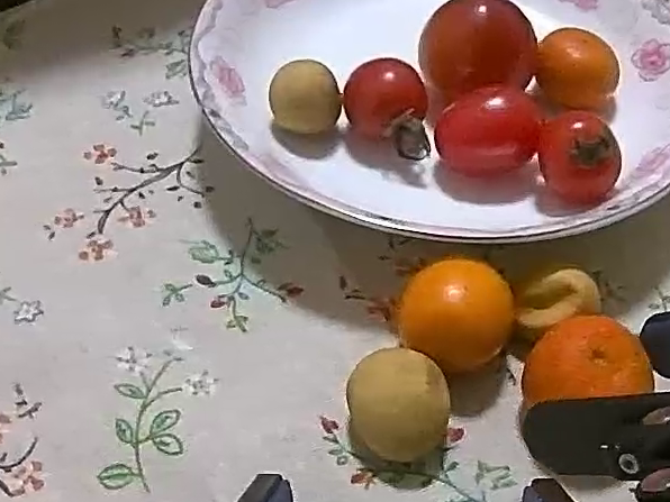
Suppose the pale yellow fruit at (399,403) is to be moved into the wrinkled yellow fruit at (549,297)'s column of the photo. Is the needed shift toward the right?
yes
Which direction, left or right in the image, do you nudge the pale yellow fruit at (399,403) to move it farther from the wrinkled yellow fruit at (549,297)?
left
